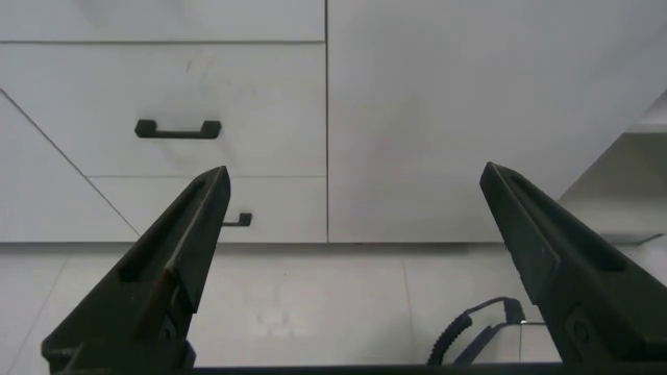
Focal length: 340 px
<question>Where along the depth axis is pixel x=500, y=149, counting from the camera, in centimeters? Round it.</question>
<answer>51 cm</answer>
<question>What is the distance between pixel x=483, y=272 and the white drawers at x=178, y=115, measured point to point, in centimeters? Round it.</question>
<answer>72 cm</answer>
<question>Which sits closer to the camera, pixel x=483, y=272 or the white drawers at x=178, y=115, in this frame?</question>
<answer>the white drawers at x=178, y=115</answer>
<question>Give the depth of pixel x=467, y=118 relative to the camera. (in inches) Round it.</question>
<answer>18 in</answer>
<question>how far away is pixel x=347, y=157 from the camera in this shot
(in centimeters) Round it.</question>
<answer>51 cm</answer>
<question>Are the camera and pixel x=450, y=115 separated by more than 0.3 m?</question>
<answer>yes</answer>
